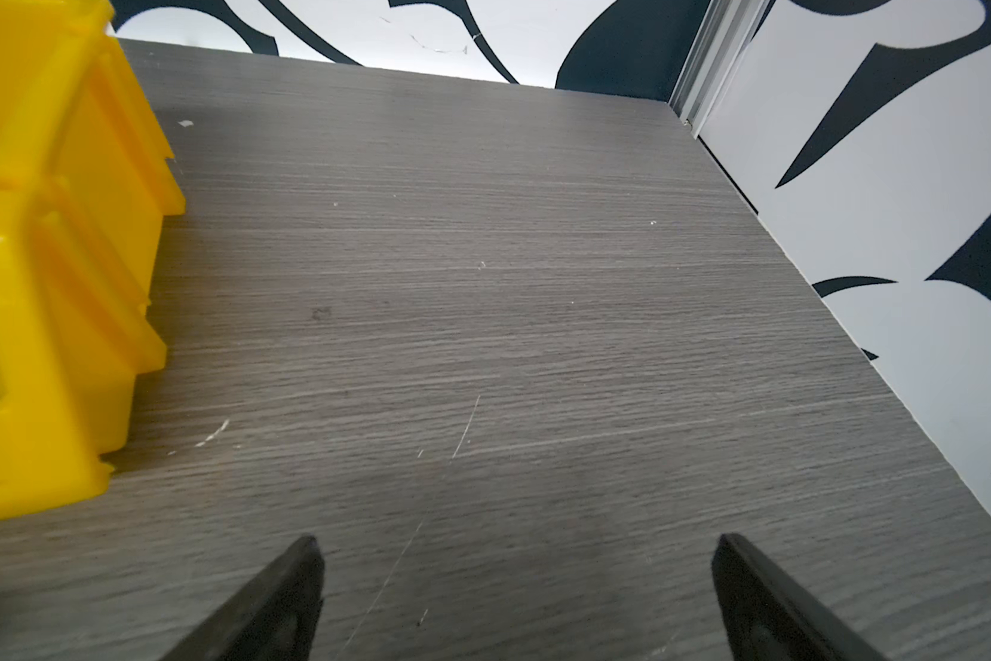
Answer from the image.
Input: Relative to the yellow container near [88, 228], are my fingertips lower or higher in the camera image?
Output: lower
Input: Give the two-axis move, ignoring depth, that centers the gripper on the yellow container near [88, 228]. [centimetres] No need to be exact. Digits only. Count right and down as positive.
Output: (-13, -6)
